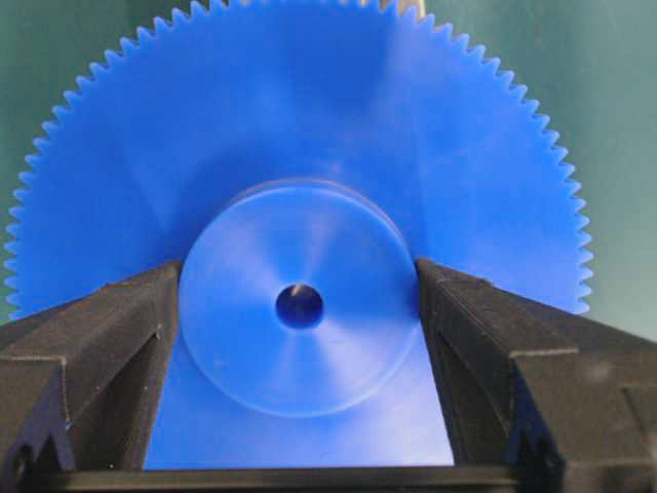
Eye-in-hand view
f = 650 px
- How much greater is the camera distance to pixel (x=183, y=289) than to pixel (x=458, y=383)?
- 2.5 cm.
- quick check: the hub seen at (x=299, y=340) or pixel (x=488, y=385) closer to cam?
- Pixel (x=488, y=385).
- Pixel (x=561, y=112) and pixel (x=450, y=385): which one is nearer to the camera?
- Pixel (x=450, y=385).
